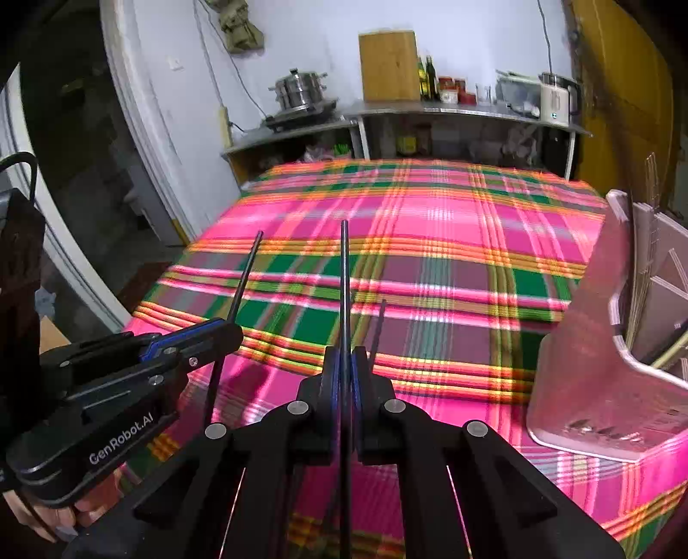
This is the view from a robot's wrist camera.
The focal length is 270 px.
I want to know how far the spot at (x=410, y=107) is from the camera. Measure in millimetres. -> Roughly 935 millimetres.
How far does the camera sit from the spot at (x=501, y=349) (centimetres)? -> I'd say 18 centimetres.
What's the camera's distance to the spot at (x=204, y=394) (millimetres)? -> Around 203 millimetres.
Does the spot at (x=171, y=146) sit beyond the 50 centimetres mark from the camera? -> yes
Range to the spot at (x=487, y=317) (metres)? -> About 0.20 metres from the camera.
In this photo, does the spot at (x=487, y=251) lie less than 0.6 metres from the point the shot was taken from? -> yes
